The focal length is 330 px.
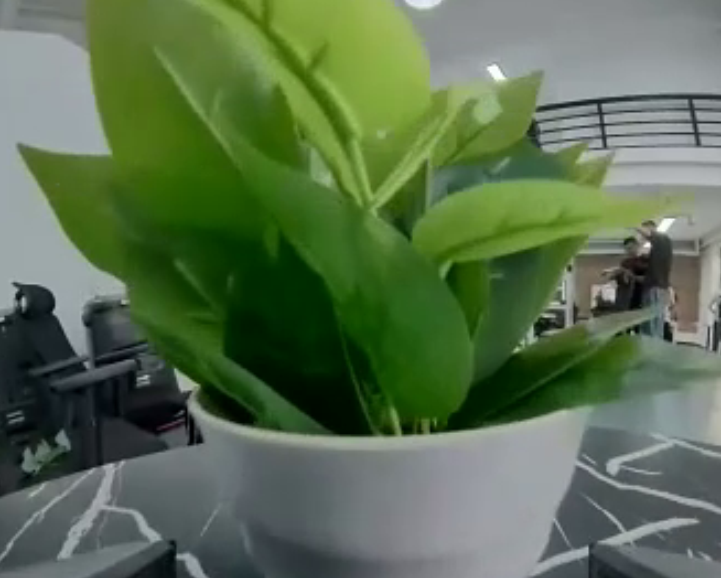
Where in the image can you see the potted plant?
[373,490]

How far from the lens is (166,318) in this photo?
6.5cm

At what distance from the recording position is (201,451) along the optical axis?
253 mm

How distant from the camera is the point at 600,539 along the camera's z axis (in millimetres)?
110

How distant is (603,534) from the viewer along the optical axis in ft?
0.37
